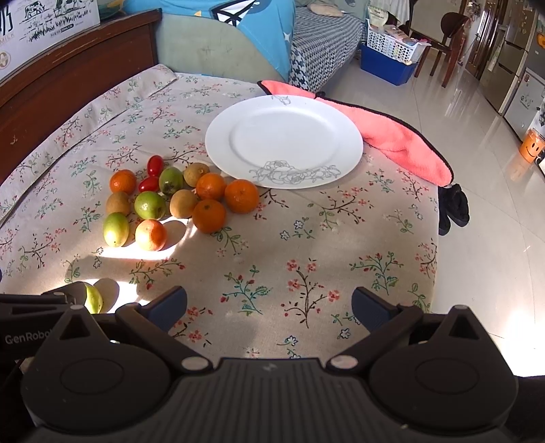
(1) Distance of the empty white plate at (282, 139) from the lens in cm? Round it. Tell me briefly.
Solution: Depth: 32cm.
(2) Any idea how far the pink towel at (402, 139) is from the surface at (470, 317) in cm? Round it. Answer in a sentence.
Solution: My estimate is 31cm.
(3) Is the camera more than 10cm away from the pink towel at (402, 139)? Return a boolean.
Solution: True
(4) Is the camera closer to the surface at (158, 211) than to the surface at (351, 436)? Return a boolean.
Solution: False
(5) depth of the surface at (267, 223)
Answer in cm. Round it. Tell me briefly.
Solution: Around 25cm.
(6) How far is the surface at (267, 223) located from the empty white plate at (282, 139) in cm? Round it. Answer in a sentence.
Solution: That's roughly 13cm.
